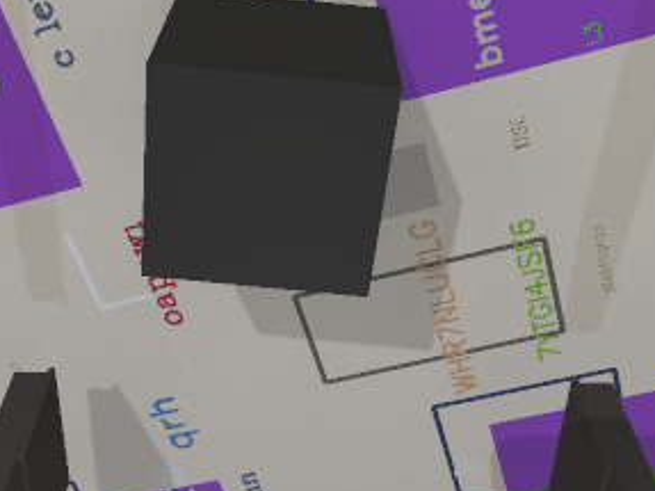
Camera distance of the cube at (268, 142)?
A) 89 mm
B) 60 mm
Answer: A
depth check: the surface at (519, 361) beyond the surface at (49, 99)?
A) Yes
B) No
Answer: A
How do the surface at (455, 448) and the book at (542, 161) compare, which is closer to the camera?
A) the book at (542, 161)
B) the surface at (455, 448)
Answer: A
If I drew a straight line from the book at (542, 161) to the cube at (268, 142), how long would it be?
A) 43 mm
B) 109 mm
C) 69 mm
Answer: A
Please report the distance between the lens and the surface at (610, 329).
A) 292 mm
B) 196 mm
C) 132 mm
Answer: C
